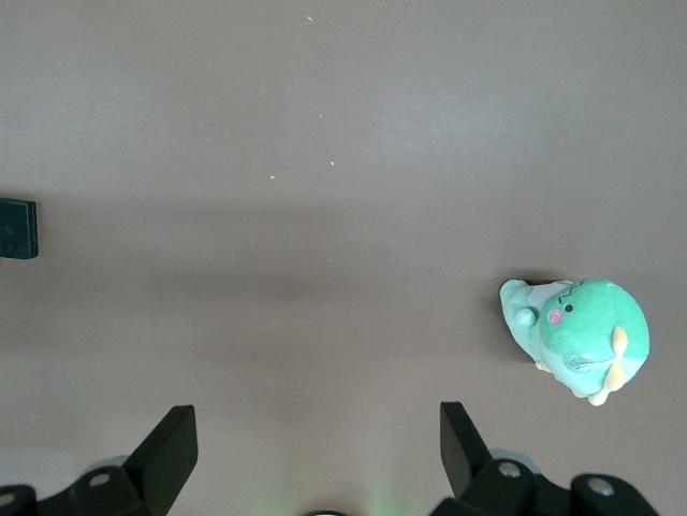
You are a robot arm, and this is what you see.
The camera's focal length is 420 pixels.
Relative to the camera, the point at column 670, row 458 sits at a depth of 62.3 centimeters.
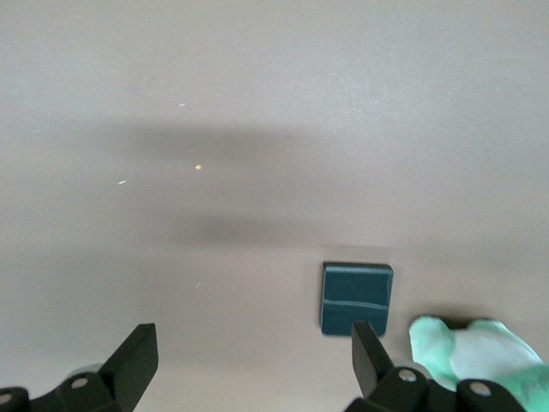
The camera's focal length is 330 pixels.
Relative to the camera, the phone near column 357, row 298 sits at a depth of 34.8 centimeters.
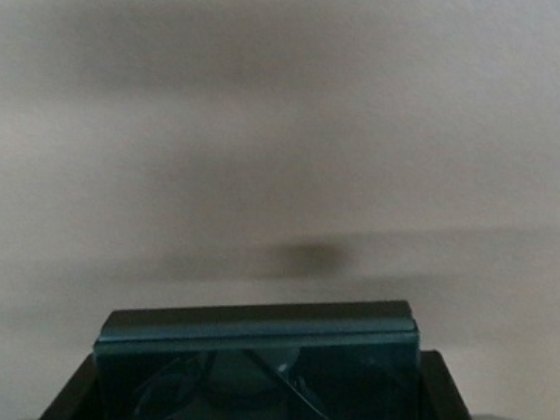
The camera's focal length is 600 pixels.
Relative to the camera, the point at column 283, row 189 sits at a depth of 17.6 centimeters.
